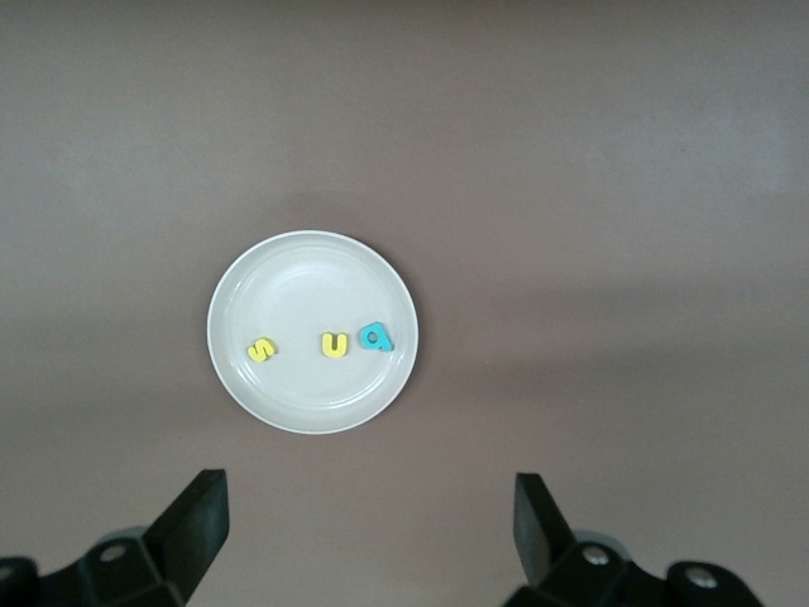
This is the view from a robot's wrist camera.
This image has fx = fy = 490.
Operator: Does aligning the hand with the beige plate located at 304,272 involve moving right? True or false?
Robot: false
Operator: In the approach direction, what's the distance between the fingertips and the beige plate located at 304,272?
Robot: Roughly 32.0 cm.
